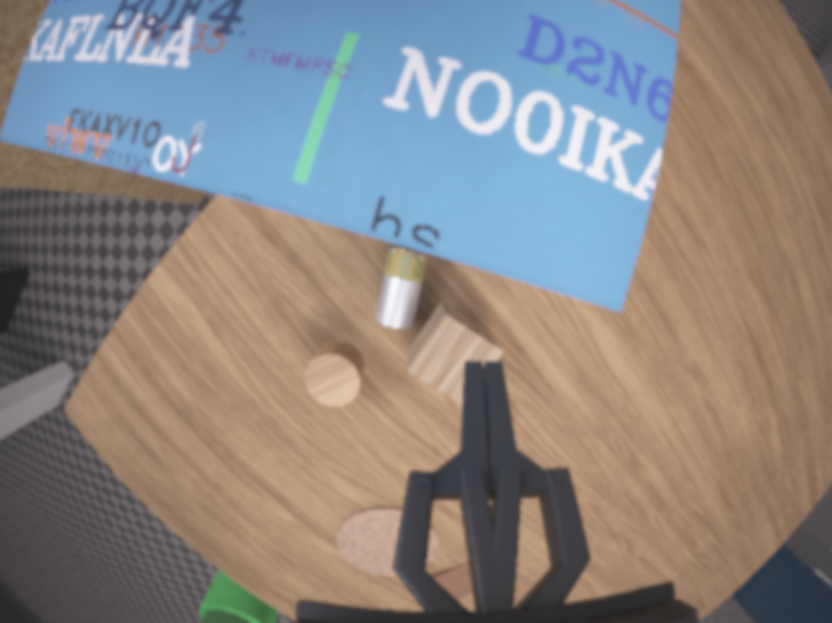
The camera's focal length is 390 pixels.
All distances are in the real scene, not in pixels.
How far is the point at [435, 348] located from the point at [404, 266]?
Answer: 2.2 inches
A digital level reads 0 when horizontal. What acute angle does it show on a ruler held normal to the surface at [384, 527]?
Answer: 90°
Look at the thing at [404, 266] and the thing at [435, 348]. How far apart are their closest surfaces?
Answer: 0.4 inches
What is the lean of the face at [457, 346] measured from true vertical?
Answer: 90°
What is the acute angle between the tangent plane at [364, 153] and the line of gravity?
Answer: 90°
